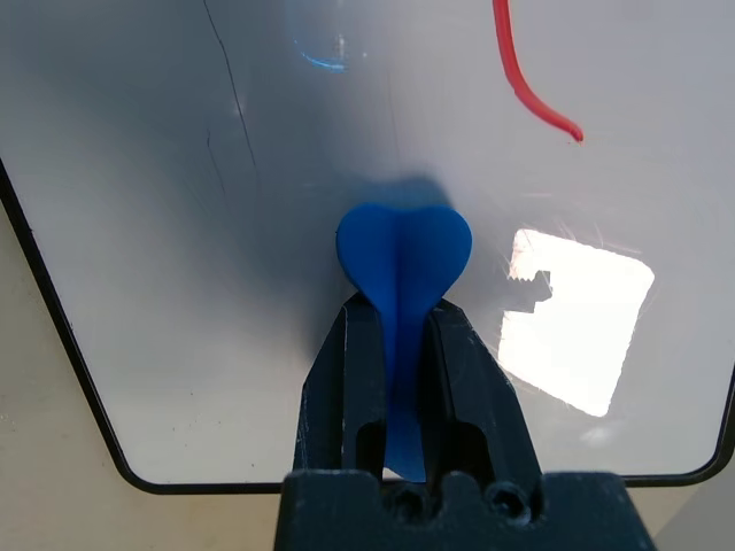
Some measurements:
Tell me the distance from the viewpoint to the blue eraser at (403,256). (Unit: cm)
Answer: Approximately 10.8 cm
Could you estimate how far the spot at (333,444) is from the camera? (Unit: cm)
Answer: Approximately 7.5 cm
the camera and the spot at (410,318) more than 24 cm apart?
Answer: Nope
